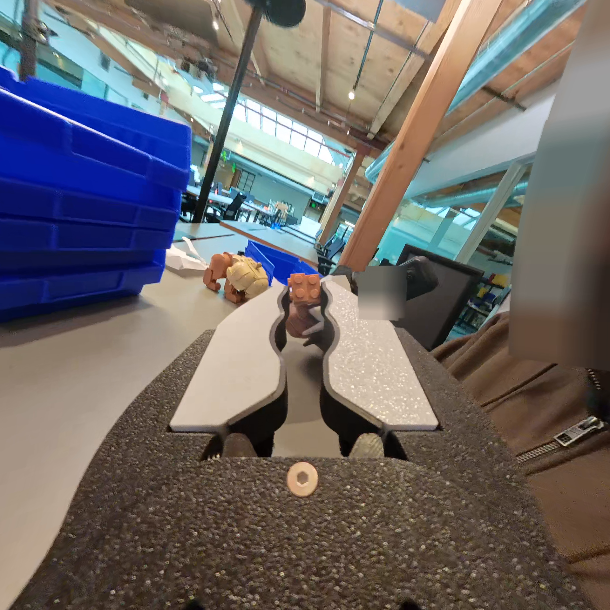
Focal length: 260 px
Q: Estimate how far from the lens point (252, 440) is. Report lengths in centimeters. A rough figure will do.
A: 7 cm
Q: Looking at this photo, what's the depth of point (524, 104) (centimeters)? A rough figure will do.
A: 278 cm
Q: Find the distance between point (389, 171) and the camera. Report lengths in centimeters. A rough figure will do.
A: 158 cm
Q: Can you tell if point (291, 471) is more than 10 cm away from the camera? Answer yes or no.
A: no
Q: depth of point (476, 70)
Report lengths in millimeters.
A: 2075 mm
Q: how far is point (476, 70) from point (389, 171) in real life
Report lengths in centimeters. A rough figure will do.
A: 146 cm
